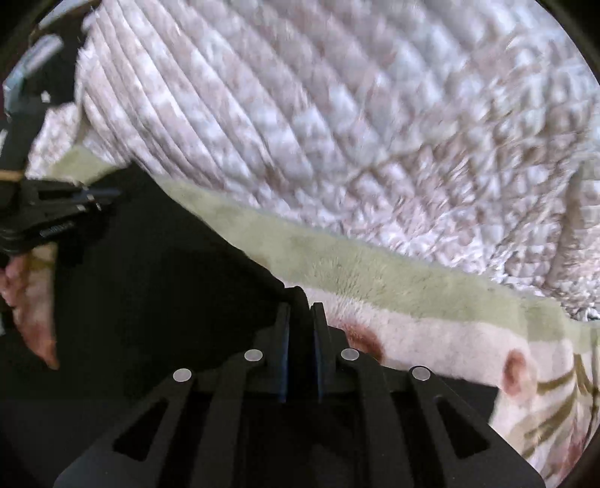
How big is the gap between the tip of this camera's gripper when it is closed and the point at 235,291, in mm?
52

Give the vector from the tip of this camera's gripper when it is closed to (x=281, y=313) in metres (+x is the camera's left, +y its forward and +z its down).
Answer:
(0.009, -0.023, -0.008)

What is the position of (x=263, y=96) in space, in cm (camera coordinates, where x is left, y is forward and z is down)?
(3.6, 19.6, -15.9)

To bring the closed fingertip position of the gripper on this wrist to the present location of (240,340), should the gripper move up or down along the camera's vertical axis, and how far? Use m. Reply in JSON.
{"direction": "down", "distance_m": 0.019}

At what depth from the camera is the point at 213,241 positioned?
0.18 m

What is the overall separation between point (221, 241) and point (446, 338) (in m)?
0.20

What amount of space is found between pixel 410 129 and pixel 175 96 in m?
0.28

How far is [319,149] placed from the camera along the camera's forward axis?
0.670ft

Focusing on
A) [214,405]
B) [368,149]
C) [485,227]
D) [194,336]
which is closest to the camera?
[214,405]

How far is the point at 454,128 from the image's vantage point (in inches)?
5.31

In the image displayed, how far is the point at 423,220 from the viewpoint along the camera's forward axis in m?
0.23

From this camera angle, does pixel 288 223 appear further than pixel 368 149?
Yes

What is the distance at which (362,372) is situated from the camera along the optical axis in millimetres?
66

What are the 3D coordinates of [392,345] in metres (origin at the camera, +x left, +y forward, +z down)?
(-0.072, 0.157, 0.072)

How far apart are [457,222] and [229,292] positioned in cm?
24.8

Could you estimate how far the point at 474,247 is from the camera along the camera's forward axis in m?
0.23

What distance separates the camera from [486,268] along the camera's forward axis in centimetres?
21.7

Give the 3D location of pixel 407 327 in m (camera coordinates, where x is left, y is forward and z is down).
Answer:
(-0.088, 0.165, 0.061)

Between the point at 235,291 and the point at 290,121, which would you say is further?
the point at 290,121

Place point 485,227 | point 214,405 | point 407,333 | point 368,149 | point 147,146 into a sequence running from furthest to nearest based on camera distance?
point 147,146 → point 485,227 → point 368,149 → point 407,333 → point 214,405

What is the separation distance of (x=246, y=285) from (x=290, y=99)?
175mm

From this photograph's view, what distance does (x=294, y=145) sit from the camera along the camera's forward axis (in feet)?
0.70

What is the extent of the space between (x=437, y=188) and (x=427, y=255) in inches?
2.83

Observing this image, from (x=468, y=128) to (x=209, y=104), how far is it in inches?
10.49

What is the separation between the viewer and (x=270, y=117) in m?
0.20

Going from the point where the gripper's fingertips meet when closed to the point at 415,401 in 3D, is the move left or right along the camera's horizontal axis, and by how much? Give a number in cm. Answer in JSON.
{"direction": "right", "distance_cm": 3.5}

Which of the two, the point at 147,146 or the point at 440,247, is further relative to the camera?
the point at 147,146
